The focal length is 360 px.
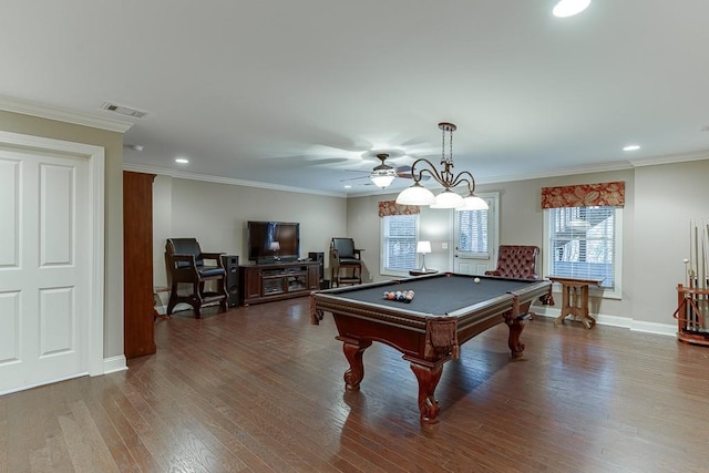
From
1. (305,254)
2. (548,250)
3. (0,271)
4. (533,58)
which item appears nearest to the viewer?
(533,58)

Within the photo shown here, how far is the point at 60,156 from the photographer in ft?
10.8

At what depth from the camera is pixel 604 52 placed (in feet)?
7.07

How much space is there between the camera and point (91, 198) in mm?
3363

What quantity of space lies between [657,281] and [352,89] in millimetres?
5143

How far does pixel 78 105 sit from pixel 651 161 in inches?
268

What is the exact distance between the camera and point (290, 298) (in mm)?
7438

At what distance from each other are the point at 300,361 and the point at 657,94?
3.98 meters

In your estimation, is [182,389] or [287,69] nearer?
[287,69]

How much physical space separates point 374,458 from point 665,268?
200 inches

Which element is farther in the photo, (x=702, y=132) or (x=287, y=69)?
(x=702, y=132)

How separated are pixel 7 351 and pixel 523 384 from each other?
4.53 m

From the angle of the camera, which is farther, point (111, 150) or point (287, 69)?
point (111, 150)

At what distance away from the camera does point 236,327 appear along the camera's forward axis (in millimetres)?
5184

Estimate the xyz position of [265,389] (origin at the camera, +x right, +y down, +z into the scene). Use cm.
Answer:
(-78, 134, 312)

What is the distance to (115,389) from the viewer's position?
3088 millimetres

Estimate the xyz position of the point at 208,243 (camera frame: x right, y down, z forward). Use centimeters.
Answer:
(-277, 13, 675)

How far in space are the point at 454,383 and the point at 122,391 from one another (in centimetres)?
292

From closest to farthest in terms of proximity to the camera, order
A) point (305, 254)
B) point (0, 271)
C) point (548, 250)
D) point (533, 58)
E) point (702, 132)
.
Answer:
point (533, 58) < point (0, 271) < point (702, 132) < point (548, 250) < point (305, 254)

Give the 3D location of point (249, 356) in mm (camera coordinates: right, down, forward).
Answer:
(-1170, 1337, 3973)

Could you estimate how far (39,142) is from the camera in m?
3.06

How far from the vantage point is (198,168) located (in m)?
6.01

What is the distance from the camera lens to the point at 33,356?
3.16 metres
